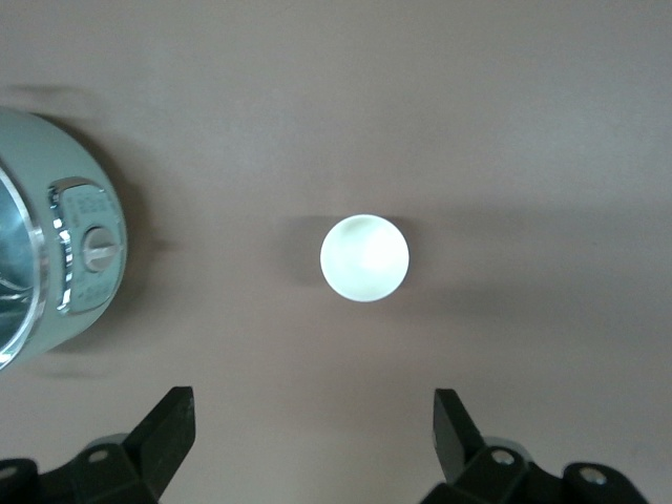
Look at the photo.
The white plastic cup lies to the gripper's right.
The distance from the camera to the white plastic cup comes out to 43 cm.
